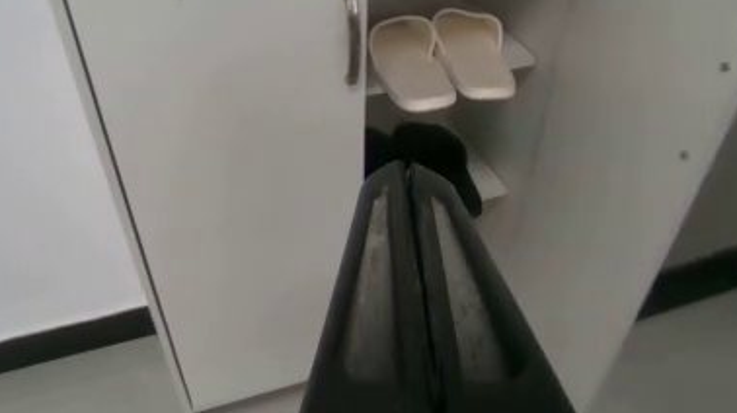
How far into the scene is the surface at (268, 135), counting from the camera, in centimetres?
approx. 67.9 centimetres

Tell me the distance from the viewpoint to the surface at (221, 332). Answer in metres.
approx. 0.859 metres

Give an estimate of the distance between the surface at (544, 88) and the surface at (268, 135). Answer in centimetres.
approx. 40.9 centimetres

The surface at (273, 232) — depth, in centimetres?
approx. 77.9 centimetres

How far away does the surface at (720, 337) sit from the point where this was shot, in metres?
approx. 1.323 metres

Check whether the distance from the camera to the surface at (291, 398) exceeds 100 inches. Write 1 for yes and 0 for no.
0

